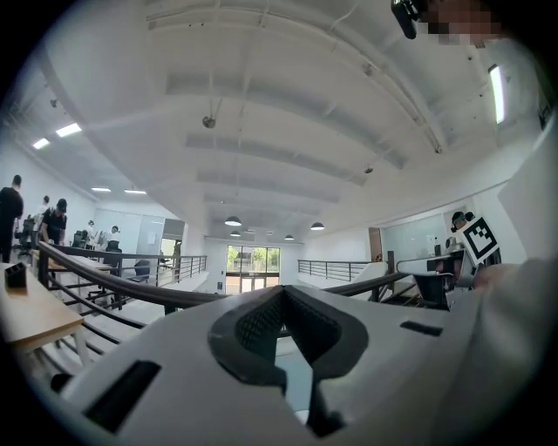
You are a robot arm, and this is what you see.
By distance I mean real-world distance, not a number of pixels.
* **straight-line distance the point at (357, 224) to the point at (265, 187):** 3.86 m
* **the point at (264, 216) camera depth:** 6.71 m
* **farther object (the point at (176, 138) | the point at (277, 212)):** the point at (277, 212)
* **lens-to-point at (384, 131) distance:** 2.25 m
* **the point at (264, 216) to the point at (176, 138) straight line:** 4.98 m
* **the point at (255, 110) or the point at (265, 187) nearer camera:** the point at (255, 110)
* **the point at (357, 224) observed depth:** 4.86 m
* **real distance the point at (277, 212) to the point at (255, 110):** 4.71 m
